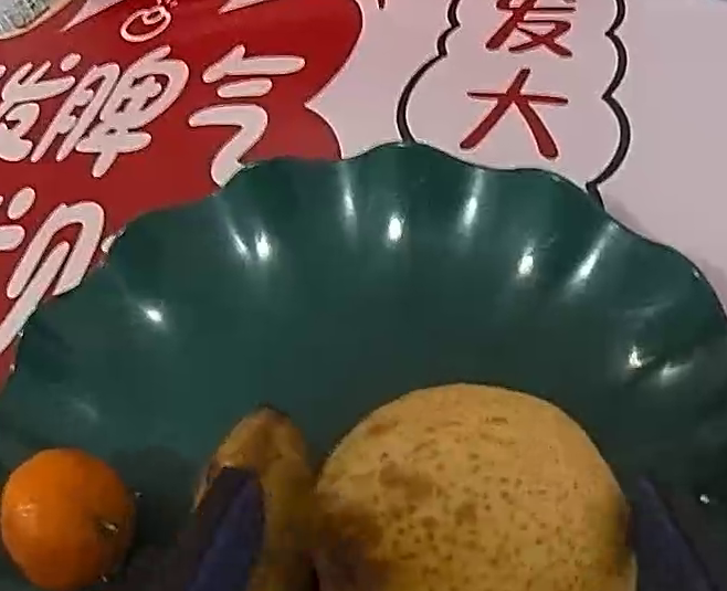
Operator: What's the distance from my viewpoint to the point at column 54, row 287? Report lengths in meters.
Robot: Looks like 0.250 m.
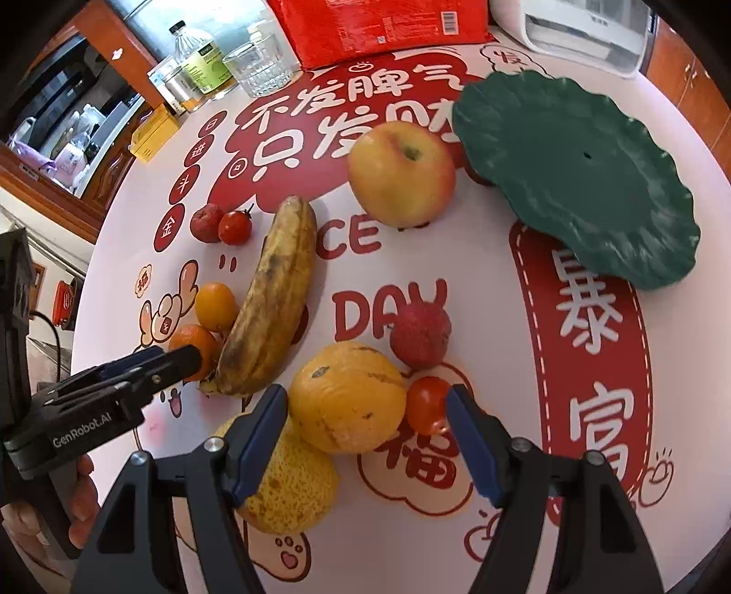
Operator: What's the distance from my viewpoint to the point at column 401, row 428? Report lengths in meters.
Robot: Looks like 0.145 m.
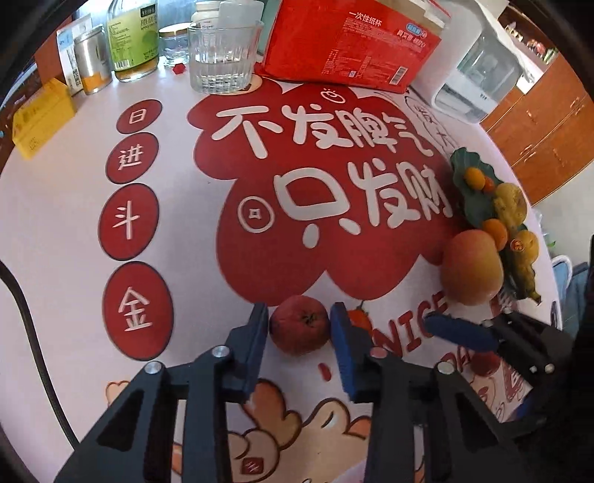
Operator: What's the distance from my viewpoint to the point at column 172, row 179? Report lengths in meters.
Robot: Looks like 0.153 m.
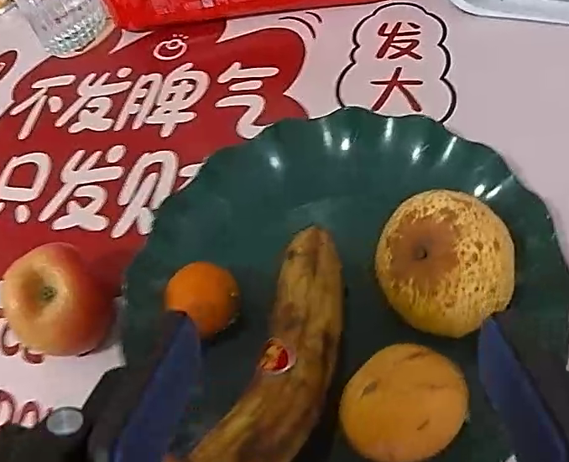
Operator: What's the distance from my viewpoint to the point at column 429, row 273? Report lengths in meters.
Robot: Looks like 0.223 m.
